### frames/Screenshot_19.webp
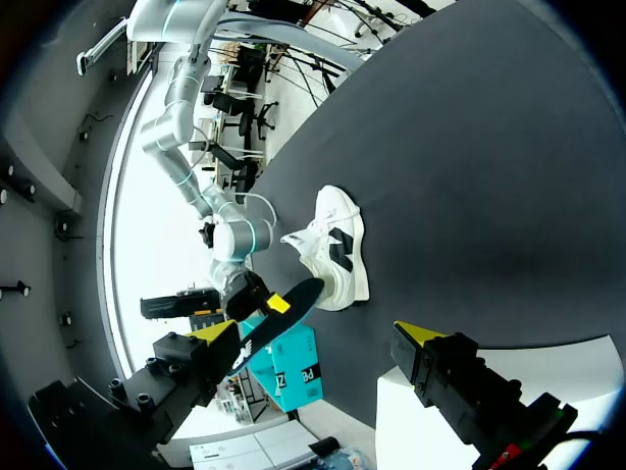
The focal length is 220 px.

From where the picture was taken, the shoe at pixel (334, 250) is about 44 centimeters away.
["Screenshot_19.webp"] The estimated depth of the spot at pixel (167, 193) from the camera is 291 centimeters.
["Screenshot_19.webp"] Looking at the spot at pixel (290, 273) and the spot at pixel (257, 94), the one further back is the spot at pixel (257, 94).
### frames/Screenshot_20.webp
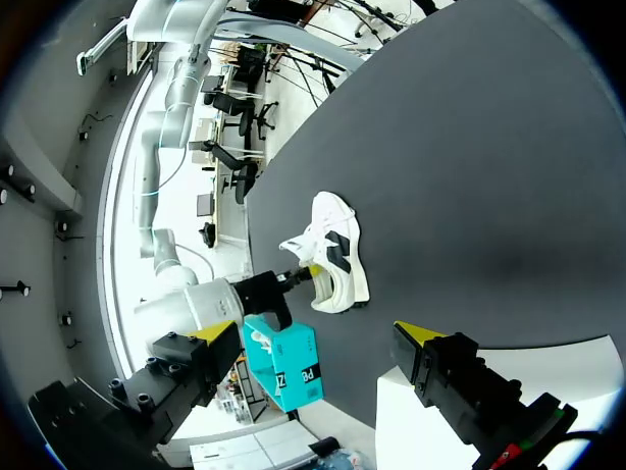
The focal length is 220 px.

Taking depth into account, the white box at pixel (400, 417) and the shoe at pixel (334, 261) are 32 centimeters apart.
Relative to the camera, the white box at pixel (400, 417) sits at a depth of 20 centimeters.
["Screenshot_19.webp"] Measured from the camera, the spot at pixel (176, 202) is 297 centimeters away.
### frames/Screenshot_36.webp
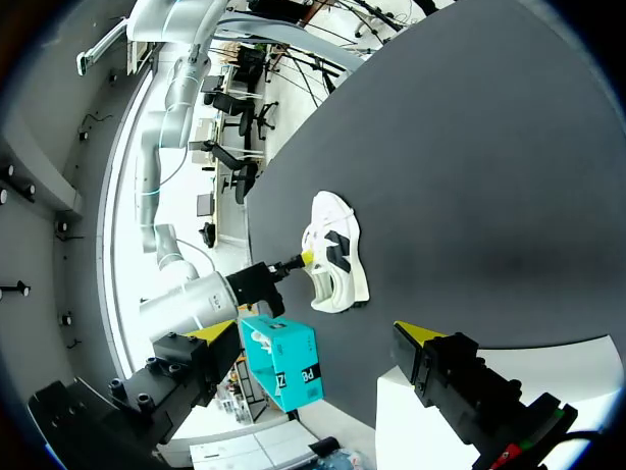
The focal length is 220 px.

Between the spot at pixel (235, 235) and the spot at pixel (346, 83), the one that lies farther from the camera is the spot at pixel (235, 235).
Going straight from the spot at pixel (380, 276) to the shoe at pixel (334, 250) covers 11 centimeters.
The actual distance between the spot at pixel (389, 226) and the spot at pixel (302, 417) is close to 349 centimeters.
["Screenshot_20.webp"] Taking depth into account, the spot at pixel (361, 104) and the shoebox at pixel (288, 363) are 76 centimeters apart.
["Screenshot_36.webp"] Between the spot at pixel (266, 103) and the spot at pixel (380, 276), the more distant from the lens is the spot at pixel (266, 103).
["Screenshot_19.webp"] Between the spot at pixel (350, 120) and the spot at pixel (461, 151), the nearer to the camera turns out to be the spot at pixel (461, 151).
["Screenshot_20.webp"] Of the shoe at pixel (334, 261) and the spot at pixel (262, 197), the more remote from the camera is the spot at pixel (262, 197).
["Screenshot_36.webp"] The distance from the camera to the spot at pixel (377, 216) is 44 centimeters.
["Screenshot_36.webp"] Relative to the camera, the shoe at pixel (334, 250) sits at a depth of 45 centimeters.
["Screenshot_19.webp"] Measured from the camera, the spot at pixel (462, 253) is 28 centimeters away.
